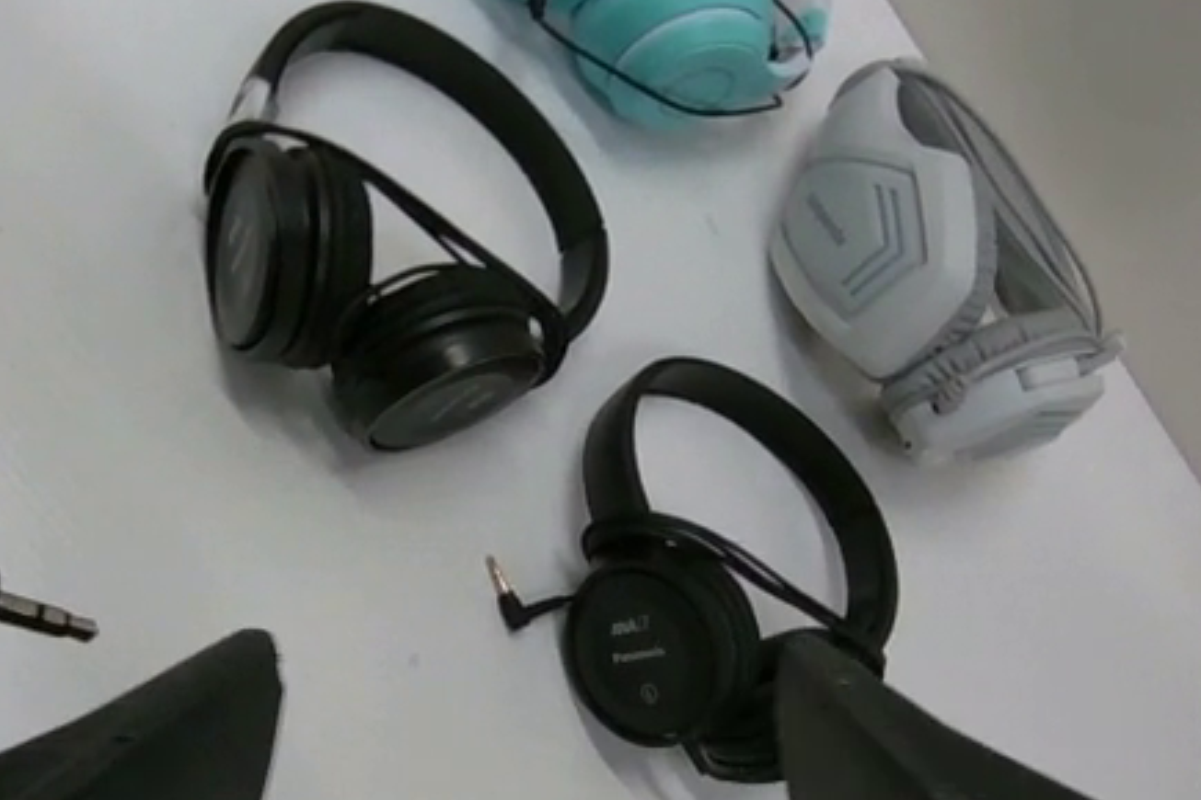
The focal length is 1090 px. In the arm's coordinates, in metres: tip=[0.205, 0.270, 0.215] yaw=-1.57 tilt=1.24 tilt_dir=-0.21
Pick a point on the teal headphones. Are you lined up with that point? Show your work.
Teal headphones: at (686, 31)
Spot straight below the gripper: (180, 762)
Offset right in the picture ≈ 0.146 m
Offset up in the picture ≈ 0.285 m
Picture right, in the arm's axes = (cos(yaw), sin(yaw)) = (cos(-1.57), sin(-1.57)) = (0.001, -1.000)
Picture up, in the arm's axes = (-sin(yaw), cos(yaw)) = (1.000, 0.001)
Move = offset right × picture right + offset up × picture up = 0.146 × (0.001, -1.000) + 0.285 × (1.000, 0.001) = (0.285, -0.146) m
New position = tip + move = (0.205, 0.270) + (0.285, -0.146) = (0.490, 0.124) m
Distance to move = √(0.285² + (-0.146)²) = 0.320 m
Lined up (within 0.02 m)? 0.320 ≥ 0.02, so no
